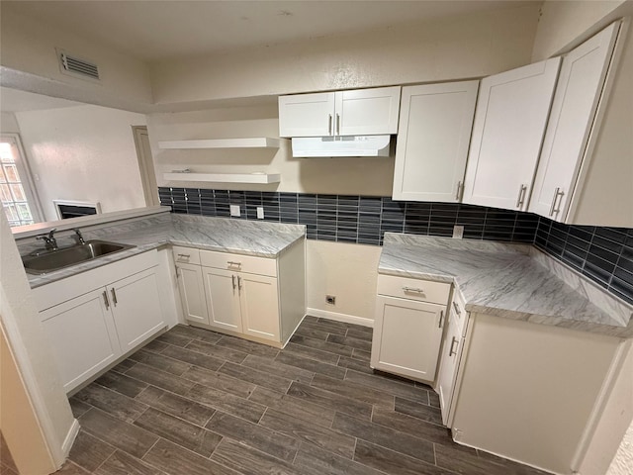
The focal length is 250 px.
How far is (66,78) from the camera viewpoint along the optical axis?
1746 mm

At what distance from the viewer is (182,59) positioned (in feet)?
7.11

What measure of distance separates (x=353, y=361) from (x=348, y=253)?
931 millimetres

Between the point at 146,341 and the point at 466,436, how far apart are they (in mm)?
2508

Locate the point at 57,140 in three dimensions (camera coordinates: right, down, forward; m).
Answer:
(-4.00, -1.51, 3.94)

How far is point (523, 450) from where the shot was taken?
1.38 m

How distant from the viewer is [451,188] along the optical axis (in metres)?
1.73

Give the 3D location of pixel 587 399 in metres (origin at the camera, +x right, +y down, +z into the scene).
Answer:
(1.29, 0.77, 1.22)

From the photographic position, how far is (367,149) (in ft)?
5.81

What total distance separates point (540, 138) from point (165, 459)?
2641mm

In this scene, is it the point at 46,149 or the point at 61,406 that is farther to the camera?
the point at 46,149

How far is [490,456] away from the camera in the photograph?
1.42m

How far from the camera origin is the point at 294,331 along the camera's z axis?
8.09 feet

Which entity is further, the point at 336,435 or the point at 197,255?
the point at 197,255

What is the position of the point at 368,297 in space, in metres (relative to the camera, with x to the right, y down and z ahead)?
(0.50, 0.58, 2.47)

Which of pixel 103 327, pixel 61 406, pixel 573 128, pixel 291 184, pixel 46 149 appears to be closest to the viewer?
pixel 573 128

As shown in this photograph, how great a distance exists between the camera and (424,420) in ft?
5.31

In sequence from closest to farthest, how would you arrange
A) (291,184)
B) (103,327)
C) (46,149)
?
(103,327), (291,184), (46,149)

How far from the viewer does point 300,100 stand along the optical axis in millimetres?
1899

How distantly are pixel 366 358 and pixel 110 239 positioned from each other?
8.27 feet

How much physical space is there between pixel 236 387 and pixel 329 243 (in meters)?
1.40

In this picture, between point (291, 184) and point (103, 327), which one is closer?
point (103, 327)

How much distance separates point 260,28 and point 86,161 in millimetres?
3815
